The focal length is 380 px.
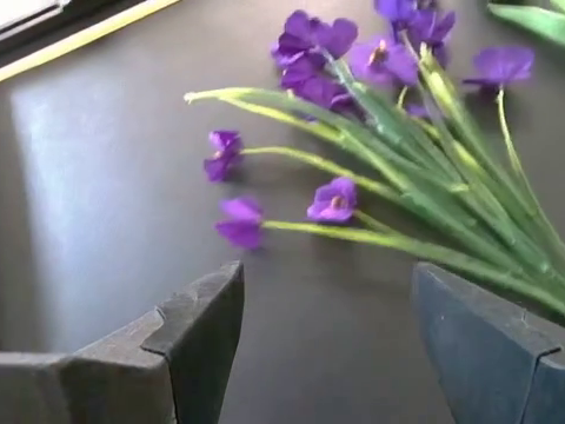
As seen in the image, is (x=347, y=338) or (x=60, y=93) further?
(x=60, y=93)

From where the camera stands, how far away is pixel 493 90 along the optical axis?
8.39 inches

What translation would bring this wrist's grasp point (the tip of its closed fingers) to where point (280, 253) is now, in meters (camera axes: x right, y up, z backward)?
(-0.015, -0.002, -0.095)

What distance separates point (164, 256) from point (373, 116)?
0.14m

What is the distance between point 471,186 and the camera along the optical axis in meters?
0.18

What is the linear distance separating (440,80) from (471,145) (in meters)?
0.04

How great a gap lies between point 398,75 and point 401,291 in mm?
107

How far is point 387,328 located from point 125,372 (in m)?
0.15

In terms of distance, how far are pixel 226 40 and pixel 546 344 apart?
27.7cm

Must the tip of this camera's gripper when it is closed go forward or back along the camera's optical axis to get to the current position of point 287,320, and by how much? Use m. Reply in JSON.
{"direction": "forward", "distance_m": 0.080}

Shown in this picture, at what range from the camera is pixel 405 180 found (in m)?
0.19

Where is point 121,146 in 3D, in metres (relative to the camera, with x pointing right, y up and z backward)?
(-0.108, 0.044, -0.260)

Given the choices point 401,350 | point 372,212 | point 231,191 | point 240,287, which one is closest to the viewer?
point 240,287

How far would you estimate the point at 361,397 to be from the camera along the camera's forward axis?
6.62 inches

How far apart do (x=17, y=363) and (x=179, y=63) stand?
0.28 m

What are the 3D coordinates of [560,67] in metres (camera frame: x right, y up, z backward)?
(0.160, 0.083, -0.210)

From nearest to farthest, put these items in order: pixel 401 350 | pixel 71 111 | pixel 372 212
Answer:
pixel 401 350 → pixel 372 212 → pixel 71 111

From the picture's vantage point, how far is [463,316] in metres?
0.08

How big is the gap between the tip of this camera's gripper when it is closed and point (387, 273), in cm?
8.8

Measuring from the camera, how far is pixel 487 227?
0.580 ft

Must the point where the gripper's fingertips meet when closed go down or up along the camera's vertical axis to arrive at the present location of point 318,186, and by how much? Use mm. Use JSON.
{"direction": "up", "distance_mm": 34}

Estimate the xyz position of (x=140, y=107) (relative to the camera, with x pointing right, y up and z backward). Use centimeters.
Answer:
(-9.9, 7.3, -27.1)

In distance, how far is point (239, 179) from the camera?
0.23 m

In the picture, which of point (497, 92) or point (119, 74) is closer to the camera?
point (497, 92)

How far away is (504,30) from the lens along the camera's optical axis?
0.753ft

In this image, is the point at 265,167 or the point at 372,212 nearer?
the point at 372,212

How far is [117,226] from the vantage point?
23.5 centimetres
